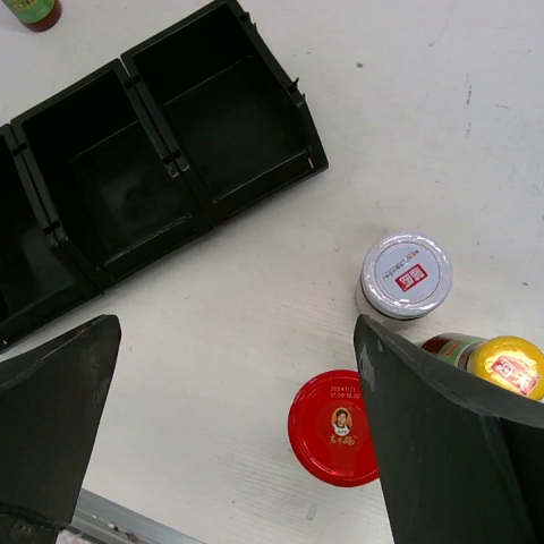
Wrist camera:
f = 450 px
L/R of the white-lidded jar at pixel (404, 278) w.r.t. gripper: right
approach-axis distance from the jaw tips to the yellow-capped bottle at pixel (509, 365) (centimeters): 1.4
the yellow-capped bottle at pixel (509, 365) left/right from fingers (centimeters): right 12.1
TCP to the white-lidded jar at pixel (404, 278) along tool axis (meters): 0.114
